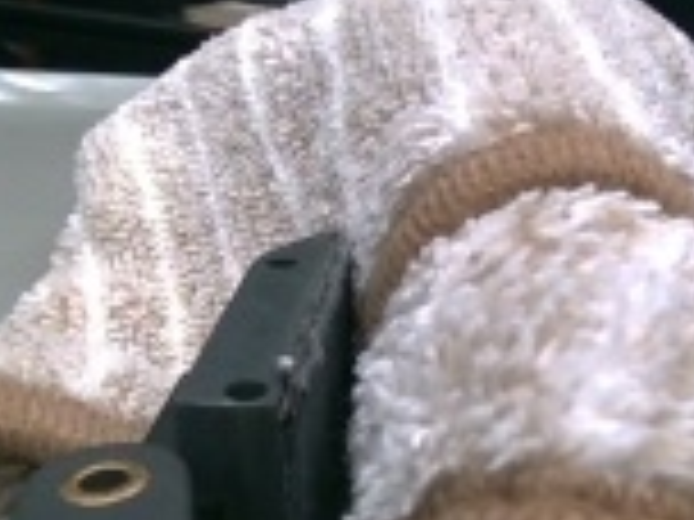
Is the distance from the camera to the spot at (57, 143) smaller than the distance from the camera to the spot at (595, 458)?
no
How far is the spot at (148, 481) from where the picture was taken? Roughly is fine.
72mm
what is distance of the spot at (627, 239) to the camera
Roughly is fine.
79mm
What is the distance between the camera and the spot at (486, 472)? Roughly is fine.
65mm
